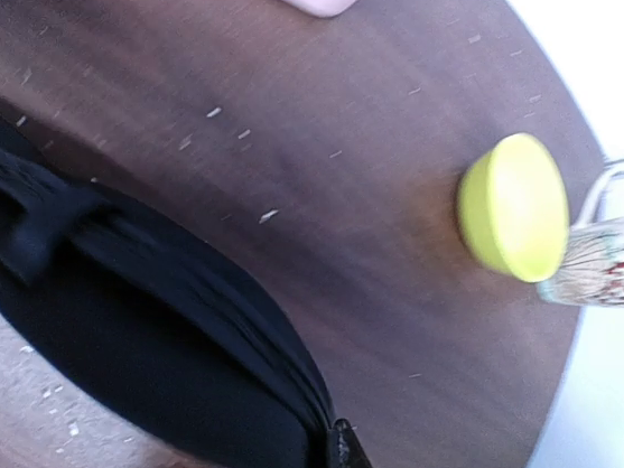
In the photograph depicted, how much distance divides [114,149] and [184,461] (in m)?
0.174

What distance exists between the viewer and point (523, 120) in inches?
14.21

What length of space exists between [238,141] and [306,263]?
81mm

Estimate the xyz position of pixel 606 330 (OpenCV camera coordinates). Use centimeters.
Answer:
(40.2, 13.3, 40.0)

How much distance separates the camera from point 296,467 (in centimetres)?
6.9

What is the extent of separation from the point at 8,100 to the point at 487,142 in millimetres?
369

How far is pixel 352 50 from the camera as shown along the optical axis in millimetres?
257

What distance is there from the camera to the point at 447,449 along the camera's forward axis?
26.4cm

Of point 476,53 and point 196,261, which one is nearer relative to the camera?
point 196,261

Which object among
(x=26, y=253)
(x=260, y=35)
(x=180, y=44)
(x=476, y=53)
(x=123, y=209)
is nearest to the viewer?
(x=26, y=253)

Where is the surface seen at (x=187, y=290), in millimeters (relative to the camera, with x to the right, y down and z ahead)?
(-54, 25, 160)

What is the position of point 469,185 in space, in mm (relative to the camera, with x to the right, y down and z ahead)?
(117, -36, 264)

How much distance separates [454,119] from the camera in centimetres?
30.0

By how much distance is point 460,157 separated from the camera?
298 mm

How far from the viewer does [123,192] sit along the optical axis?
0.179 m

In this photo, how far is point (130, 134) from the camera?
18.3 cm

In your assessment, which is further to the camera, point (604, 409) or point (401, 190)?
point (604, 409)

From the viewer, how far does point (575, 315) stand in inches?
15.04

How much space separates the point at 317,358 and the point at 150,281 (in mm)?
113

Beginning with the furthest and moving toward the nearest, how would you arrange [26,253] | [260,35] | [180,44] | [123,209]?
[260,35] > [180,44] > [123,209] > [26,253]

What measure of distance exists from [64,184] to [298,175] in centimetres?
13.2

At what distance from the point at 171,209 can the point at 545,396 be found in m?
0.409

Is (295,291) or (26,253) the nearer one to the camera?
(26,253)
